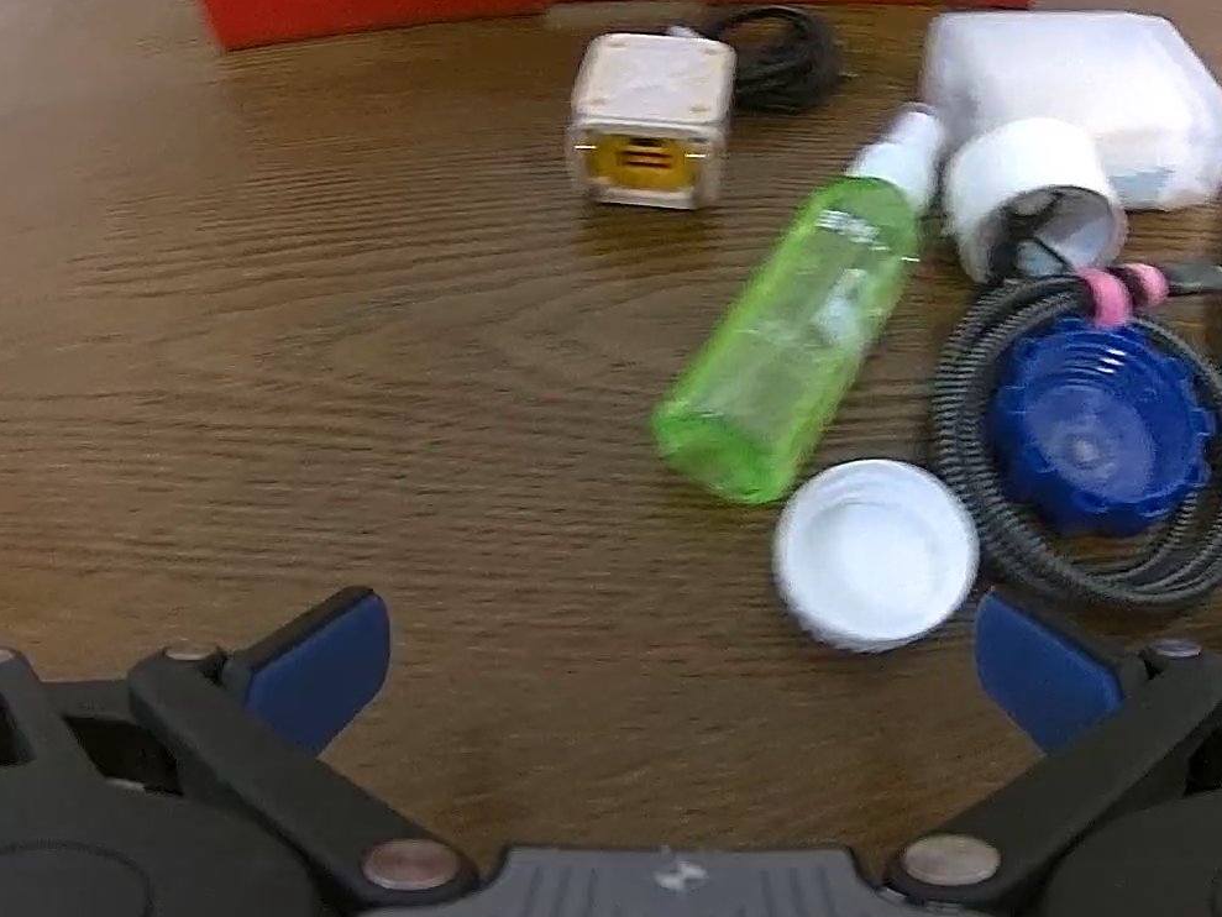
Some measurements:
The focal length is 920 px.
Suppose someone pokes the green spray bottle located at (802, 335) so it slides right in the picture; does it go toward the centre or away from the centre of the frame? -> away from the centre
In standard image coordinates, is the x value of the green spray bottle located at (802, 335) greater than half the image width? -> yes
